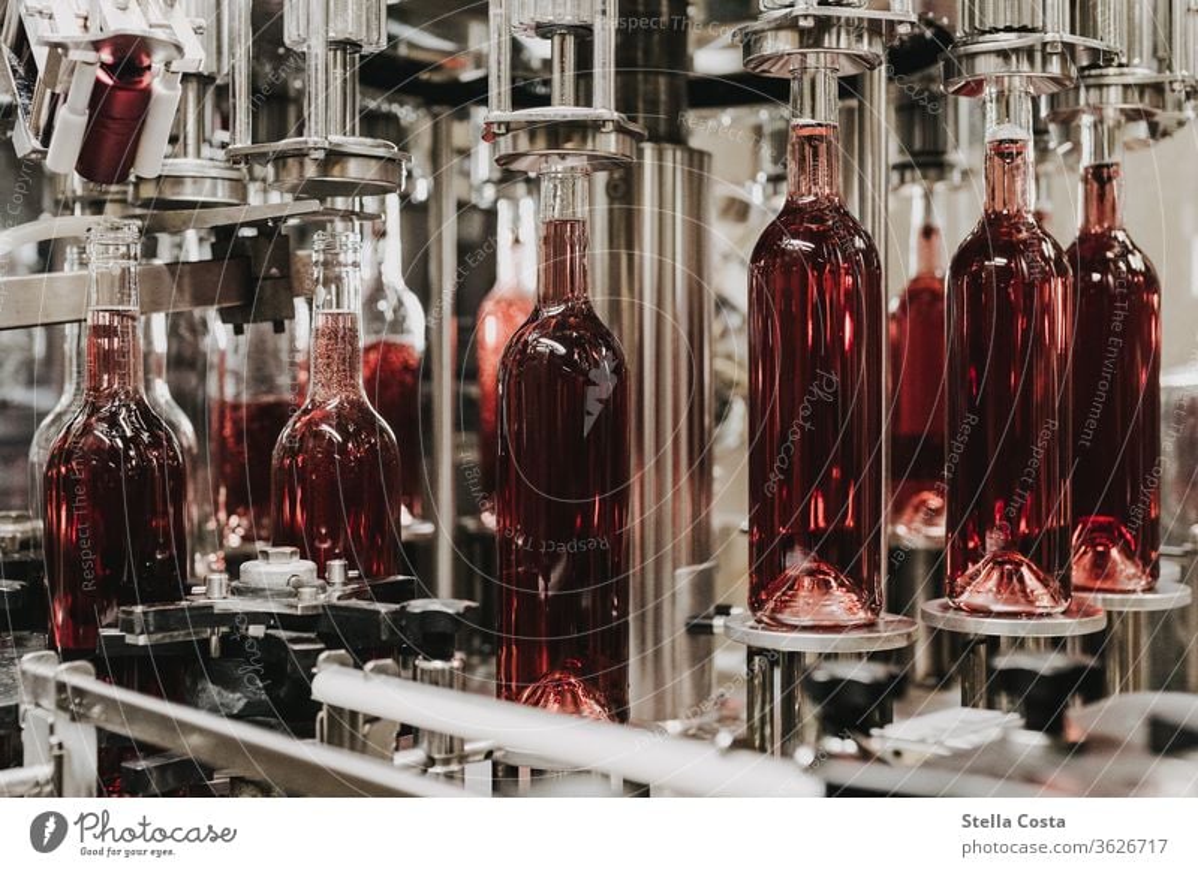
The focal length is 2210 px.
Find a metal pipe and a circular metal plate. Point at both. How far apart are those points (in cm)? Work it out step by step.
Metal pipe: at (568, 740), depth ≈ 113.3 cm
Circular metal plate: at (824, 638), depth ≈ 112.0 cm
Difference across the image ≈ 14.1 cm
Depth difference = 113.3 - 112.0 = 1.3 cm
Total distance = √(difference across the image² + depth difference²) = √(14.1² + 1.3²) = 14.2 cm
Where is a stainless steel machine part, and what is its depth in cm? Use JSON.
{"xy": [198, 737], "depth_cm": 117.3}
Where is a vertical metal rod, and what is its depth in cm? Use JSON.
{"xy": [875, 226], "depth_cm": 126.0}
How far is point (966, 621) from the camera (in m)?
1.149
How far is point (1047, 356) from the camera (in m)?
1.149
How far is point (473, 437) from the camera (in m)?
1.572
